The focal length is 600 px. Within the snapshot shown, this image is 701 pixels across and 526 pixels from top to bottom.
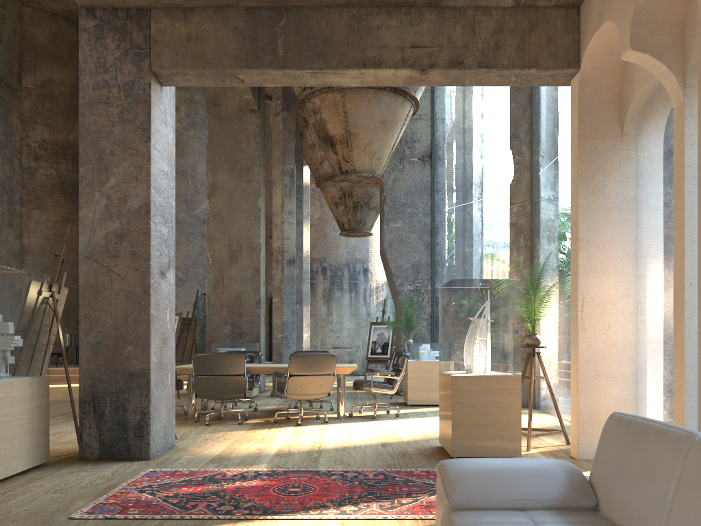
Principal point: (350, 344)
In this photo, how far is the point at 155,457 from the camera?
5.25 meters

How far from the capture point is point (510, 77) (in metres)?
5.26

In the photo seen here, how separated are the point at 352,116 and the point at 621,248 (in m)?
5.34

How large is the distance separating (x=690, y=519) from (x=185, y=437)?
5416 mm

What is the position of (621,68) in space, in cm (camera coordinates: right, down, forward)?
(229, -234, 509)

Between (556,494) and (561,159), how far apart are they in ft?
39.7

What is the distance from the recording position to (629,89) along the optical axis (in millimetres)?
5031

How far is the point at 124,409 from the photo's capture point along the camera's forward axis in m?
5.12

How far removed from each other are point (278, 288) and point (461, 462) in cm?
911

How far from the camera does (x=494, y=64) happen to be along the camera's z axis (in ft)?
16.8

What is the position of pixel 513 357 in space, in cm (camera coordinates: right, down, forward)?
(1661, 130, 6121)

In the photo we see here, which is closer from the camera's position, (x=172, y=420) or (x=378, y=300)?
(x=172, y=420)

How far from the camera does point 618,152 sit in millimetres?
5163

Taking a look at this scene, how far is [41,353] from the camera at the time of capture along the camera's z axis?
49973 mm

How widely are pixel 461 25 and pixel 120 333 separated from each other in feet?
12.8

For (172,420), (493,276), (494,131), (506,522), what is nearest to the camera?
(506,522)

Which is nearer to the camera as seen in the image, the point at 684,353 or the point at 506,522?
the point at 506,522

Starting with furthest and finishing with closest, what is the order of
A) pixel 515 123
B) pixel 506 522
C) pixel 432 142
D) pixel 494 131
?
pixel 494 131 → pixel 432 142 → pixel 515 123 → pixel 506 522

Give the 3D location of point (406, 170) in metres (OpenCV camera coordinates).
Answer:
(1.07, -3.35, 11.56)

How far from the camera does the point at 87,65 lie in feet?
16.8

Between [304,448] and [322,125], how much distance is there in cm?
584

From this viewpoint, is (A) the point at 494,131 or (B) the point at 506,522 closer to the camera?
(B) the point at 506,522

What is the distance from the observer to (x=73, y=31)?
19807 millimetres
